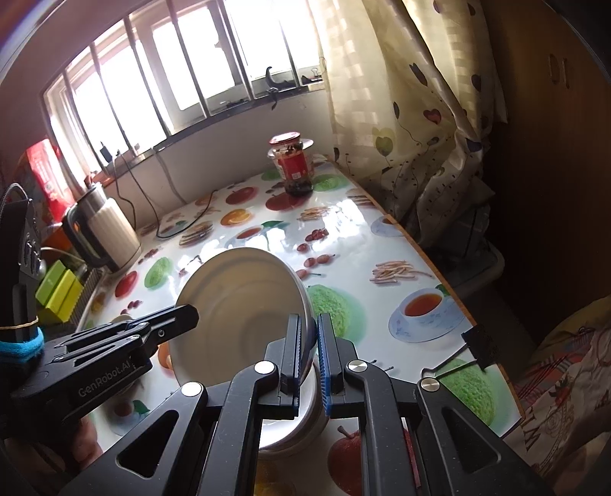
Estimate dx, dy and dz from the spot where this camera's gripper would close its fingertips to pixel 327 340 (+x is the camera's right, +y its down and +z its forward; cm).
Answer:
(0.8, -0.2, -3.4)

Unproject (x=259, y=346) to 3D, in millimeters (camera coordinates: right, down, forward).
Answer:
(-33, 64, 161)

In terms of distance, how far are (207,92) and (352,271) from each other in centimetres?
70.9

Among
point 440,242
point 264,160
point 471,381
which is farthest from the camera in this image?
point 264,160

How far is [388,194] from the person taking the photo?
1.857 feet

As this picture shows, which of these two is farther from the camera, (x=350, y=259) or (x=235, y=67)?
(x=235, y=67)

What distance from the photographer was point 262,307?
0.156m

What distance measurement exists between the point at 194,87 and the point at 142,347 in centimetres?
71.3

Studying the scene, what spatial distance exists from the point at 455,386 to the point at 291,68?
0.787 metres

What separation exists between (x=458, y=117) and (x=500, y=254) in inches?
20.98

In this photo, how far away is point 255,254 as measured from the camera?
0.488 feet

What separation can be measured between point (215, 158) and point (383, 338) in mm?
663

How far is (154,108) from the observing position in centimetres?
48.3

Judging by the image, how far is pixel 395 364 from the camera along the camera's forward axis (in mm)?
215

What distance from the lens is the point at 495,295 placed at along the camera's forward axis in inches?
33.22

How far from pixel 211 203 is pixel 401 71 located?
2.092ft

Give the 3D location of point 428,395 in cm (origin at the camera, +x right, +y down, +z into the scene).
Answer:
(3.8, 4.3, 5.7)

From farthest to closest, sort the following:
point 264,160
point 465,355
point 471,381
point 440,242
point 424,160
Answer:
point 264,160 → point 440,242 → point 424,160 → point 465,355 → point 471,381

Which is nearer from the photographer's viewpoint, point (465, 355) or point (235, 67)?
point (465, 355)

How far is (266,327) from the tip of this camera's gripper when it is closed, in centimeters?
4.2

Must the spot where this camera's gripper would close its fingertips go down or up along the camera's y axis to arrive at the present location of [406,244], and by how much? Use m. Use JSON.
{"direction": "up", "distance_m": 0.058}

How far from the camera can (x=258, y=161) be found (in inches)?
26.36

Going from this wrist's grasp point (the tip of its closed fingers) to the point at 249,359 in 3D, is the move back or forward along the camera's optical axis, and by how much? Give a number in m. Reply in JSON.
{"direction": "forward", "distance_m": 0.030}

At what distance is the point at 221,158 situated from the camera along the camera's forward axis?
638 mm

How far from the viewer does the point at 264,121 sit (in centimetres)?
59.7

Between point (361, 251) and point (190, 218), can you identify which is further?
point (190, 218)

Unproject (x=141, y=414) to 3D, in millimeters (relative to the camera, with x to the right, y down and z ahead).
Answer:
(-234, 222, 218)
